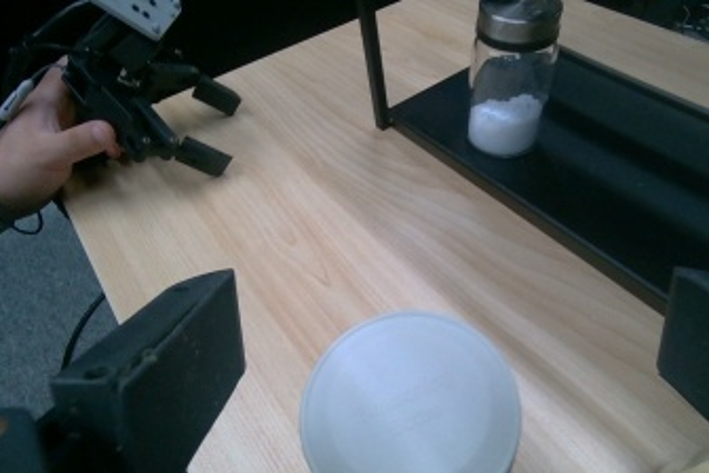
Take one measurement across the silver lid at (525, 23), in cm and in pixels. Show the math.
Actual span ≈ 4.7 cm
Endpoints: (477, 23), (558, 23)
Span in the image = 558 - 477 = 81 px
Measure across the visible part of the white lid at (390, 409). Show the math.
Actual span ≈ 4.8 cm
Endpoints: (302, 409), (520, 409)
Span in the image = 520 - 302 = 218 px
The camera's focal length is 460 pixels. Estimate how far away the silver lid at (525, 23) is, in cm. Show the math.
Distance = focal length · actual span / span in the image = 460 · 4.7 / 81 = 26.7 cm
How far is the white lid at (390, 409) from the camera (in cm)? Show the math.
Distance = focal length · actual span / span in the image = 460 · 4.8 / 218 = 10.1 cm
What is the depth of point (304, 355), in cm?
25.7
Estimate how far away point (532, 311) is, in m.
0.267
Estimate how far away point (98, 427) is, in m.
0.057
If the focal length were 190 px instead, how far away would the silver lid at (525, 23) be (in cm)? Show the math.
Distance = focal length · actual span / span in the image = 190 · 4.7 / 81 = 11.0 cm
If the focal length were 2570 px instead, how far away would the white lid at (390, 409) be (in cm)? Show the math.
Distance = focal length · actual span / span in the image = 2570 · 4.8 / 218 = 56.6 cm
